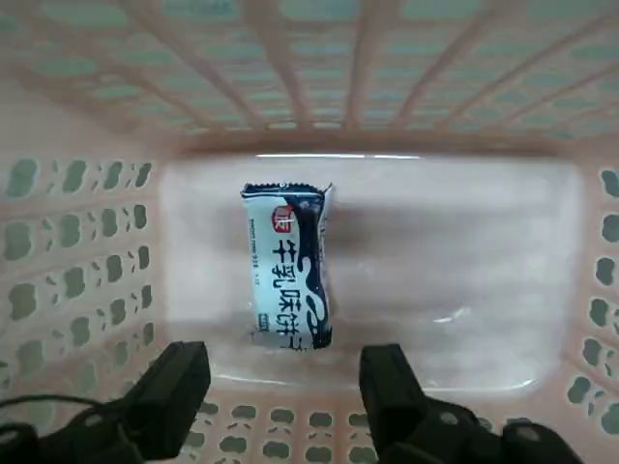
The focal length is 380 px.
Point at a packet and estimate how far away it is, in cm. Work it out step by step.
Position in the image: (287, 266)
Edge pixels: (286, 183), (287, 347)
Span in pixels = √((287 − 286)² + (347 − 183)²) = 164 px
True span ≈ 8.8 cm
Distance from the camera = focal length × true span / span in pixels = 380 × 8.8 / 164 = 20.4 cm
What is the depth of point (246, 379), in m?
0.229
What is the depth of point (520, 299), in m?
0.214
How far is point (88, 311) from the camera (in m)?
0.164
